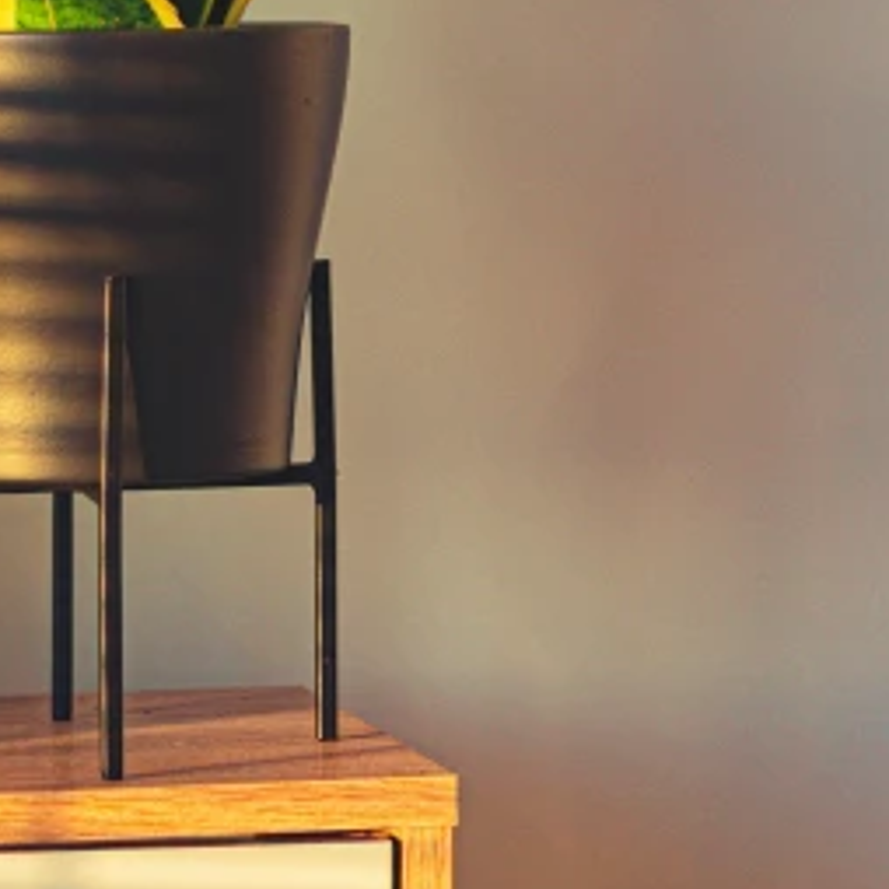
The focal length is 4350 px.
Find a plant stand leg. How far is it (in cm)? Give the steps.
Position in the image: (113, 533)
Endpoints: (110, 782), (113, 281)
Apparent size = sqrt((113 - 110)^2 + (782 - 281)^2) = 501 px
True size: about 18.0 cm
Distance from the camera = focal length * true size / apparent size = 4350 * 18.0 / 501 = 156.3 cm
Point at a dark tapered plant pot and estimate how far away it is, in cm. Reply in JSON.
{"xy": [85, 211], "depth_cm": 154.1}
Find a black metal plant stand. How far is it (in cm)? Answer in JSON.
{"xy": [110, 519], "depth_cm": 154.6}
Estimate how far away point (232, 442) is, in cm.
157.0
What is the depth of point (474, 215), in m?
1.871
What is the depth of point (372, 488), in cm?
185.5
